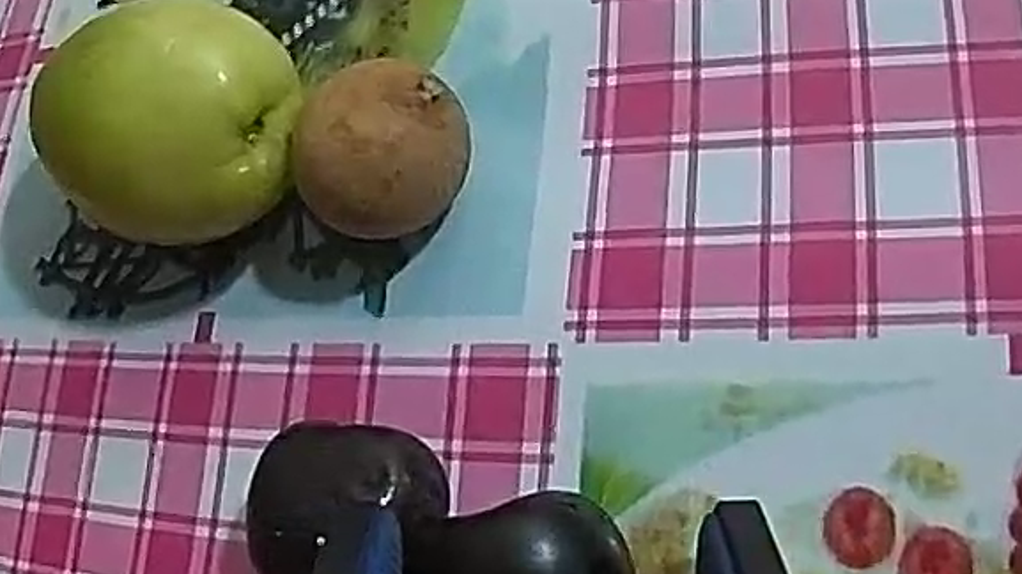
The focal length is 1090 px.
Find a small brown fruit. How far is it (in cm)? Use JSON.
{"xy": [379, 135], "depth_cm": 14.5}
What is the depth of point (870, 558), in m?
0.13
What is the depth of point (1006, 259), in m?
0.13
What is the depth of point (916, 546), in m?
0.12
